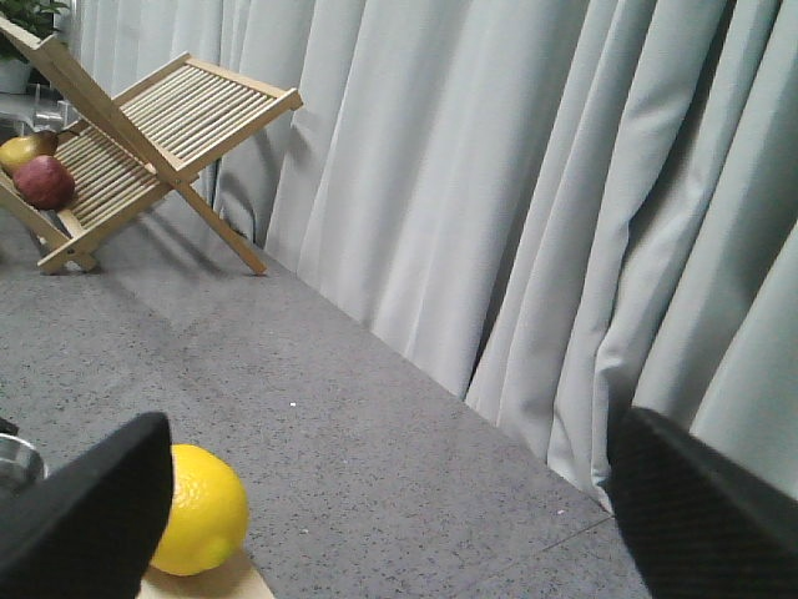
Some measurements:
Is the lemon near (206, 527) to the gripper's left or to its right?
left

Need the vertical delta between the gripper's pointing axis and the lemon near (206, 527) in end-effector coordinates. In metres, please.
0.167 down

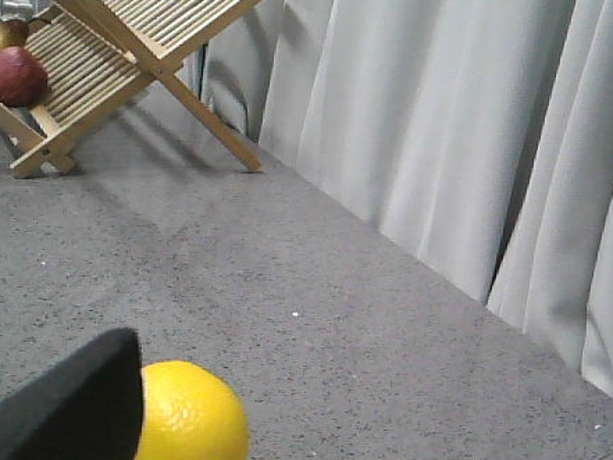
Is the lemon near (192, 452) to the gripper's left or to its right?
left

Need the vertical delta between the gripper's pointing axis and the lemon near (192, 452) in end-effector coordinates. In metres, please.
0.166 down

